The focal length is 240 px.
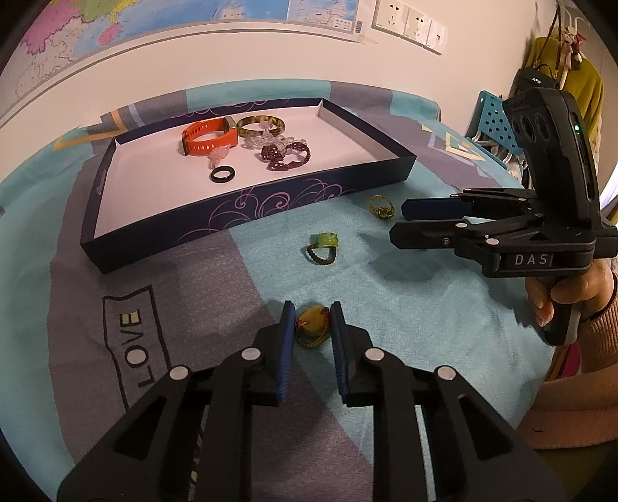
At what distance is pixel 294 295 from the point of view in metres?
0.14

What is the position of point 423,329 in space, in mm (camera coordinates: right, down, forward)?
(72, 51, 132)

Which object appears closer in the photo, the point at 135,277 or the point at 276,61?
the point at 135,277

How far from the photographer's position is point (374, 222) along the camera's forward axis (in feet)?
0.61

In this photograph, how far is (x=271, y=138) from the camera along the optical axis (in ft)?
0.77

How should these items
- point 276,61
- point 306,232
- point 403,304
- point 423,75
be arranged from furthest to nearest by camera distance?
point 423,75, point 276,61, point 306,232, point 403,304

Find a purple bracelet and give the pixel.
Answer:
(286, 156)

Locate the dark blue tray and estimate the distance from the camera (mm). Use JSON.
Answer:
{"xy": [246, 217], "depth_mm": 162}

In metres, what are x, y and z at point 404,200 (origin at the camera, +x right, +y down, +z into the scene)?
(0.091, -0.048, 0.215)

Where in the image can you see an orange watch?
(208, 137)

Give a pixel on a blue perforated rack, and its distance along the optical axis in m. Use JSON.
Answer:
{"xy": [494, 123], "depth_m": 0.584}

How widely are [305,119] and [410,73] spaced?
0.37 meters

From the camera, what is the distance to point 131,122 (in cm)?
23.9

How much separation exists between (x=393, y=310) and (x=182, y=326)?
125 millimetres

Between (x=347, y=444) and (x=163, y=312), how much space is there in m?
0.12

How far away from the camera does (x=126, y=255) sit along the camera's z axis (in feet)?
0.40

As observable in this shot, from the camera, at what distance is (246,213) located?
0.525ft

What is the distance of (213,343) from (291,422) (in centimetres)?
5.7

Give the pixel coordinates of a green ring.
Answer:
(324, 242)

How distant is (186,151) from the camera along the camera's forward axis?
0.21 m

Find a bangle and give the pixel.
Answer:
[260,123]

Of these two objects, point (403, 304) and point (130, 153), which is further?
point (130, 153)

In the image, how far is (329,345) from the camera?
121 mm
